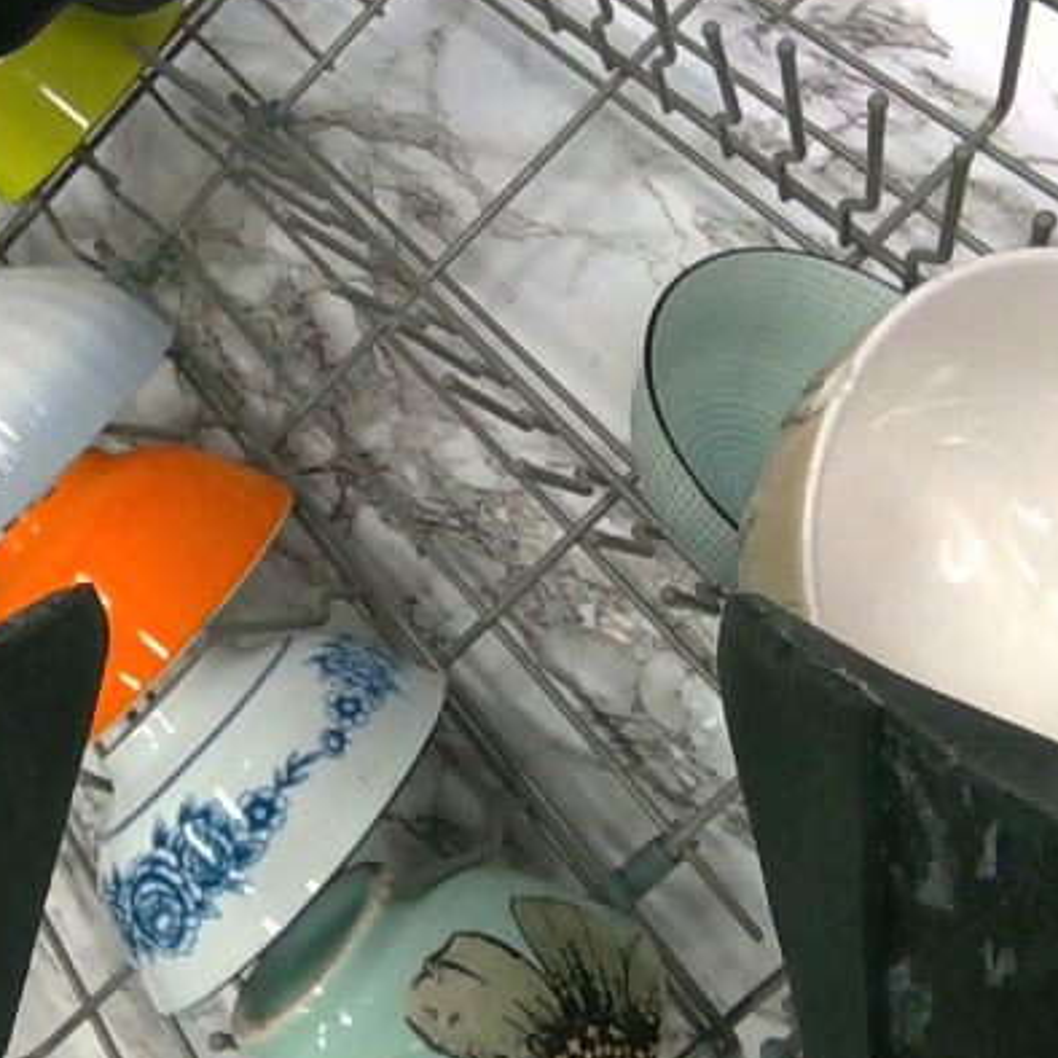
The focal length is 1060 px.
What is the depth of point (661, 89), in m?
0.395
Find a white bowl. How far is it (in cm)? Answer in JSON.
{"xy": [267, 763], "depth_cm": 25.9}
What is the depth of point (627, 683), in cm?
35.6
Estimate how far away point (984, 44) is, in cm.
36.3
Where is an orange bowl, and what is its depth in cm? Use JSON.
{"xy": [159, 527], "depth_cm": 30.2}
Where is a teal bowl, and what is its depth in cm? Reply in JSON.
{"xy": [745, 328], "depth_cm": 30.7}
